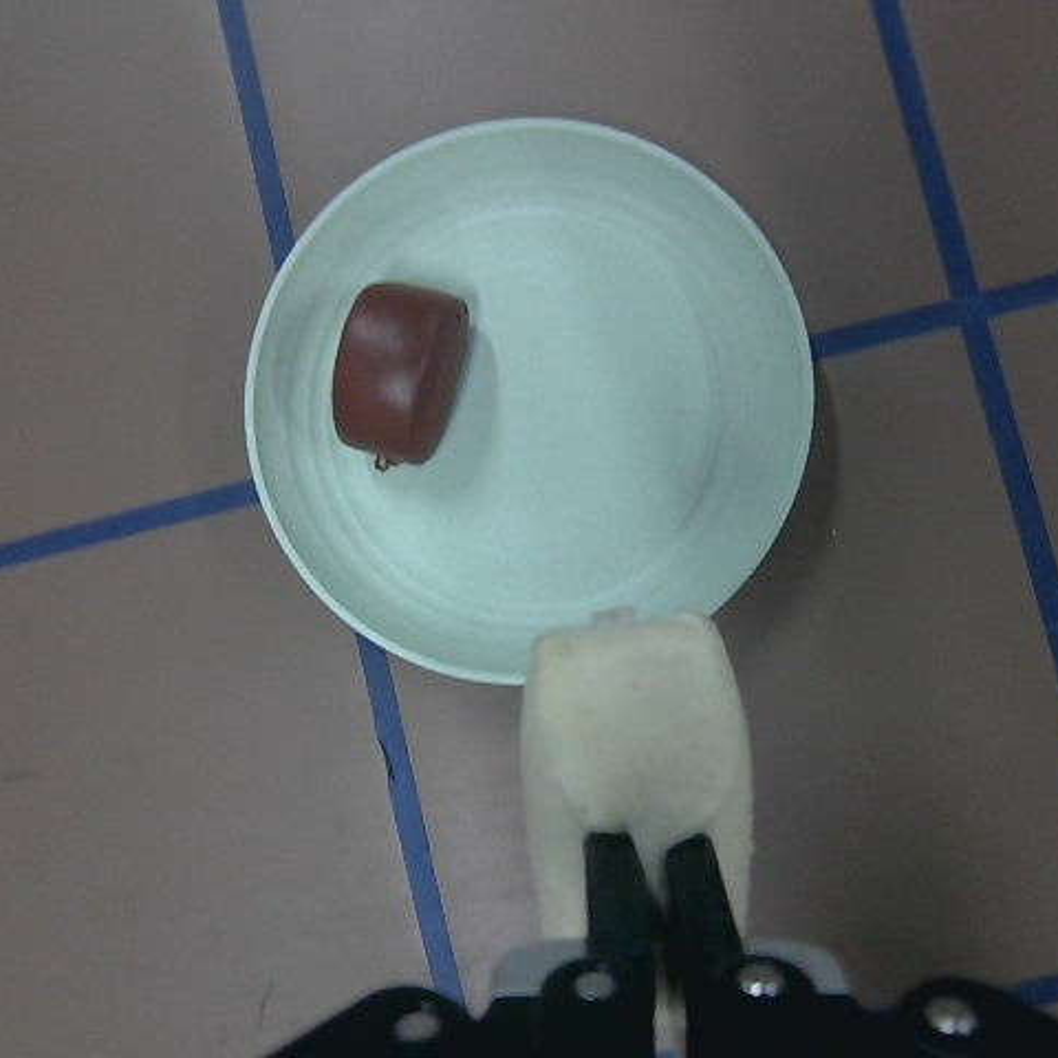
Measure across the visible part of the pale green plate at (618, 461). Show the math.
Physical size ≈ 19.8 cm
Edges: (258, 490), (792, 294)
Size in pixels = √((792 − 258)² + (490 − 294)²) = 569 px
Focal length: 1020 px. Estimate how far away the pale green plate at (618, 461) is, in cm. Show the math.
Depth = focal length × physical size / size in pixels = 1020 × 19.8 / 569 = 35.5 cm
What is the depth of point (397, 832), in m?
0.38
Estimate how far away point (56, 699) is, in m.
0.39
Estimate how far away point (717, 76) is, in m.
0.38
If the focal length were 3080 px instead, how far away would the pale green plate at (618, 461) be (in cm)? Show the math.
Depth = focal length × physical size / size in pixels = 3080 × 19.8 / 569 = 107.2 cm
